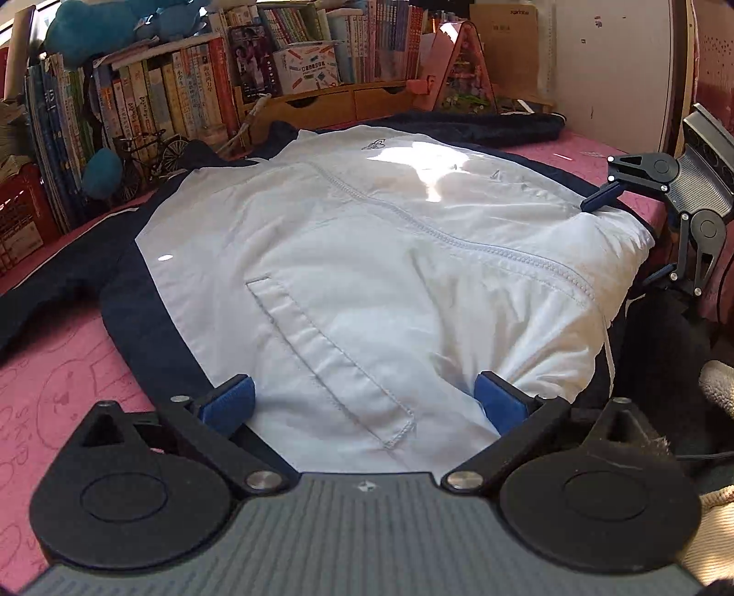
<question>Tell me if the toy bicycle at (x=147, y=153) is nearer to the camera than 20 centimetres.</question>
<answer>nope</answer>
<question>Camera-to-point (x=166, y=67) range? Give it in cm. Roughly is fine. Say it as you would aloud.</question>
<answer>forty-one centimetres</answer>
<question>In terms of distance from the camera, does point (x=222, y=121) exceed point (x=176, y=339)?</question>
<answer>yep</answer>
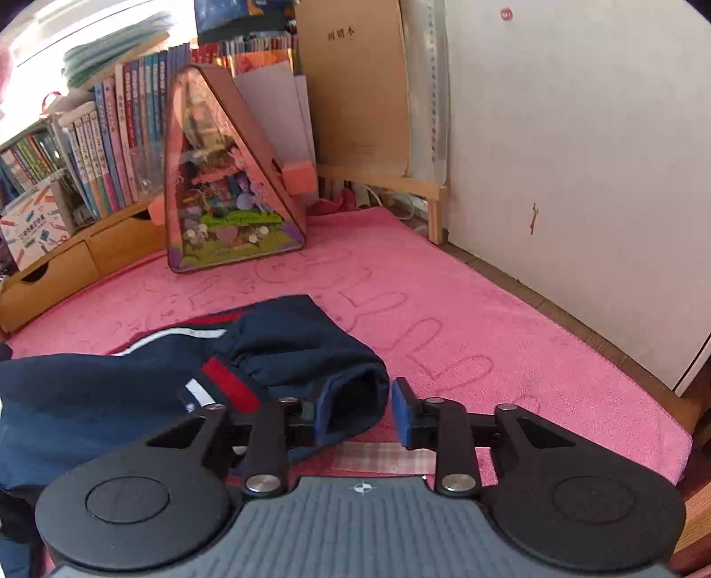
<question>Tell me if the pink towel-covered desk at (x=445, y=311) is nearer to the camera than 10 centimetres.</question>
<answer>nope</answer>
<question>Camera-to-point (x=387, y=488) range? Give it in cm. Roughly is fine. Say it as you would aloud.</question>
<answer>six centimetres</answer>
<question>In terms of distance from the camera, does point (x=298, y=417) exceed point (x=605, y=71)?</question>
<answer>nope</answer>
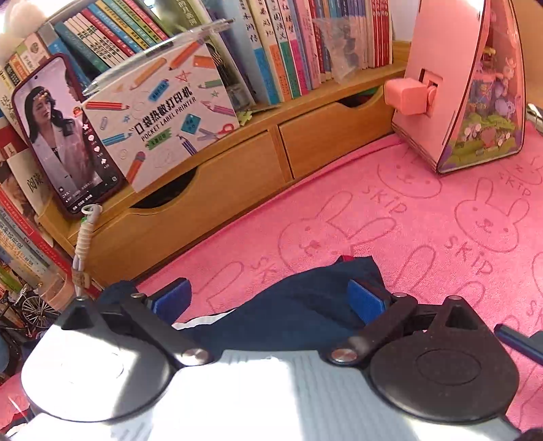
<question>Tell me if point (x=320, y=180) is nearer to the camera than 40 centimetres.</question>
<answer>yep</answer>
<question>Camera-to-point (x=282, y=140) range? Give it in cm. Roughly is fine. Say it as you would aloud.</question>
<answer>twenty-five centimetres</answer>
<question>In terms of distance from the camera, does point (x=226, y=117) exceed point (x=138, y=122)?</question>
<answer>yep</answer>
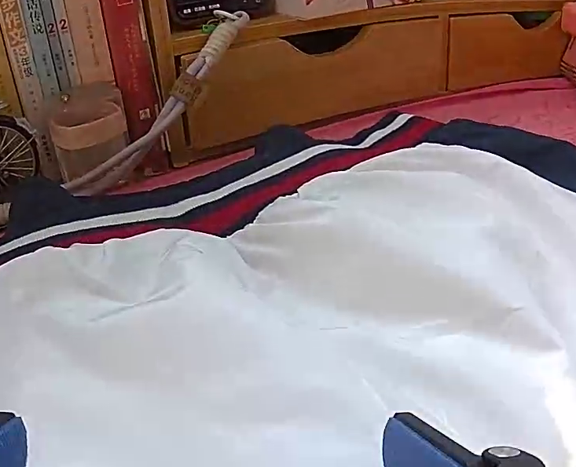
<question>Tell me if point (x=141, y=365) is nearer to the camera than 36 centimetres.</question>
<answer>yep</answer>
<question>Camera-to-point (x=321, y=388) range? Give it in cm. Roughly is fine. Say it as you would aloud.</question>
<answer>nineteen centimetres</answer>
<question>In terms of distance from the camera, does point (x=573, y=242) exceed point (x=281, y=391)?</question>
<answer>yep</answer>
